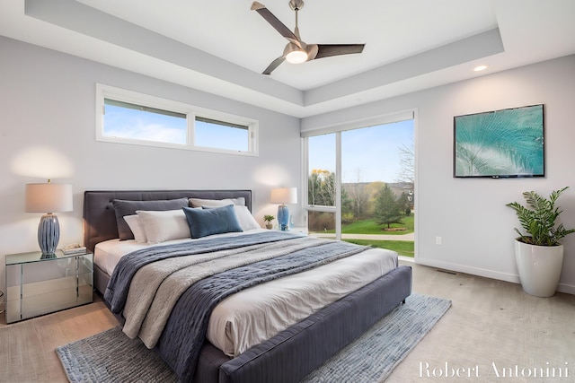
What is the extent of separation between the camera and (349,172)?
5.07 m

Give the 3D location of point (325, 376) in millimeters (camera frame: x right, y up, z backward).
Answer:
(233, -1130, -1709)

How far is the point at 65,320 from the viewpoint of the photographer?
2402mm

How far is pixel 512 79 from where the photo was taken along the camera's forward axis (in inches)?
130

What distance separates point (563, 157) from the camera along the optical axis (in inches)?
118

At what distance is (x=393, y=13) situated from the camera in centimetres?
269

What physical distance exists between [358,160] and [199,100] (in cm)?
280

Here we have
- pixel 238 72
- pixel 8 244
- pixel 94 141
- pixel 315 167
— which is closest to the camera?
pixel 8 244

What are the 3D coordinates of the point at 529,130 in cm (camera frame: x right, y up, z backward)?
(274, 69, -316)

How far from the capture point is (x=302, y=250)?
8.31ft

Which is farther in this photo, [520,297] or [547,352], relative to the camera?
[520,297]

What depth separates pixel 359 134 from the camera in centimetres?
494

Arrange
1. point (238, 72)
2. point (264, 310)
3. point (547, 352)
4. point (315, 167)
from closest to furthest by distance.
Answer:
point (264, 310) → point (547, 352) → point (238, 72) → point (315, 167)

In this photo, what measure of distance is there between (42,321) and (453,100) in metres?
5.04

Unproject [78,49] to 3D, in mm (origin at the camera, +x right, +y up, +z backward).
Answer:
(-2128, 1446, -2852)

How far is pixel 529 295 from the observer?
9.62ft

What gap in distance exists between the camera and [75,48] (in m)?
2.83

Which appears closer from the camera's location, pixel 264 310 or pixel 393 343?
pixel 264 310

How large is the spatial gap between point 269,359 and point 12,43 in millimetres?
3596

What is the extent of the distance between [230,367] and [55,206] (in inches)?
92.7

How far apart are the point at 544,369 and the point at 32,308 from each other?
3972 mm

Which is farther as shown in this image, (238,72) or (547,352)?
(238,72)

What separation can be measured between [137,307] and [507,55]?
13.6 ft
